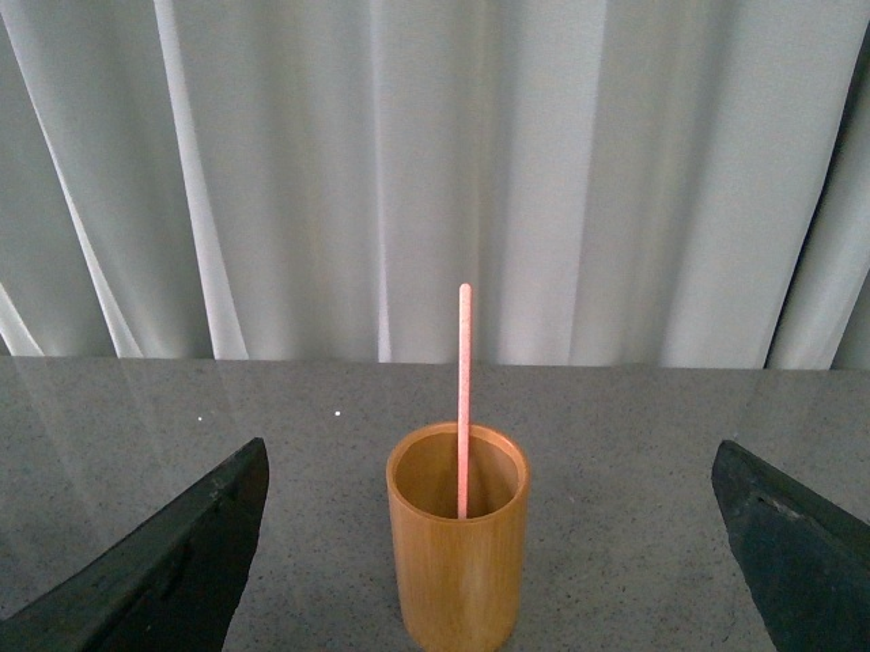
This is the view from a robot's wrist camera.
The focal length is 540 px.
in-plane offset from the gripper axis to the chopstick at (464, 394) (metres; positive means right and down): [0.009, 0.134]
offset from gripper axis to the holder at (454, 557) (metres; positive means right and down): [0.002, 0.183]
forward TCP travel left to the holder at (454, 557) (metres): 0.117
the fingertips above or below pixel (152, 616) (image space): above
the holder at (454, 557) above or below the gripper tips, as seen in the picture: below
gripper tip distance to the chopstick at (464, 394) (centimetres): 24.0
